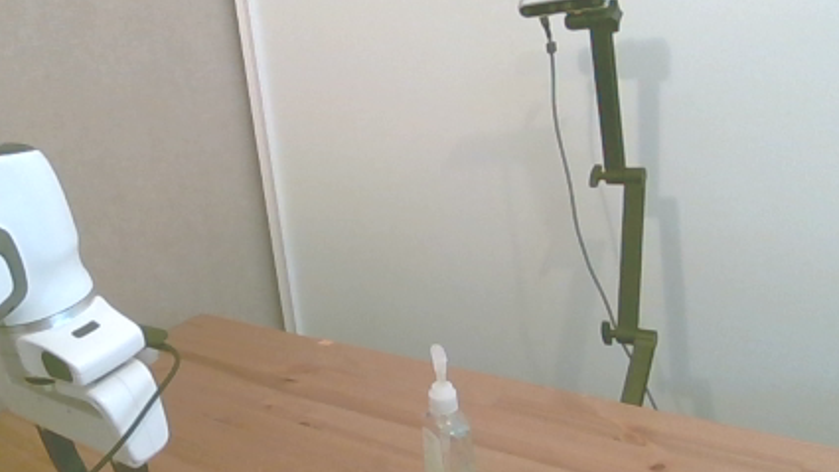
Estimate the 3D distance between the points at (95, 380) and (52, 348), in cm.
4.2
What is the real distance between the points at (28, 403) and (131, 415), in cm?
15.0
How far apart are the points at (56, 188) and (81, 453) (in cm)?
27.0
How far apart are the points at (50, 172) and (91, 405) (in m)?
0.186
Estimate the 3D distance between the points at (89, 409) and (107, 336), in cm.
6.6
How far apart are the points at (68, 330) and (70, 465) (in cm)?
18.1
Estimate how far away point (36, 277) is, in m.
0.582
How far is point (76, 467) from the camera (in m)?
0.715
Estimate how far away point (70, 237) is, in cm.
60.2
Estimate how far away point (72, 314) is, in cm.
60.4
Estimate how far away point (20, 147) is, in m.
0.581
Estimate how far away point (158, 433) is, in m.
0.606
